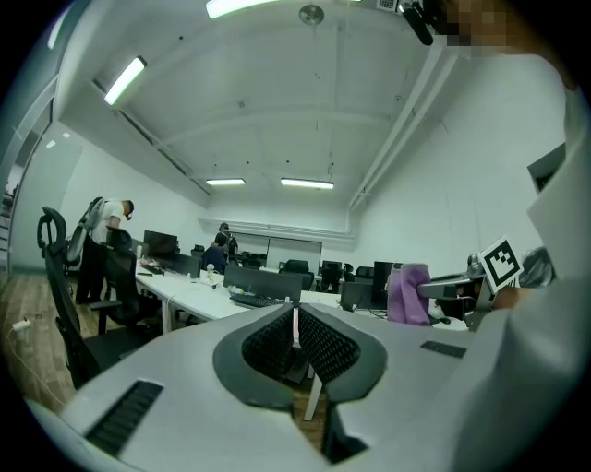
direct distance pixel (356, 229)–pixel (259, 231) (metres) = 3.14
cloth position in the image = (407, 292)
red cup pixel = not in the image
